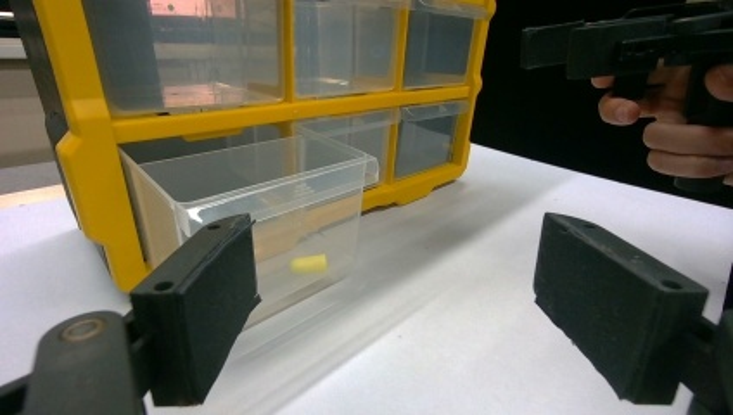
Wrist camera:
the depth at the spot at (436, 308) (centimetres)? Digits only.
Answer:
26.6
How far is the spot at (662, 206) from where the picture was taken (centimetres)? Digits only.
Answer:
47.4
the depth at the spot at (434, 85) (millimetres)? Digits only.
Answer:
399
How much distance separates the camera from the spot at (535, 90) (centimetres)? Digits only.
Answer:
89.9
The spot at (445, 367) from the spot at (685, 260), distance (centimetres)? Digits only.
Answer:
29.5
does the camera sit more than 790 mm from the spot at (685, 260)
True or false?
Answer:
false
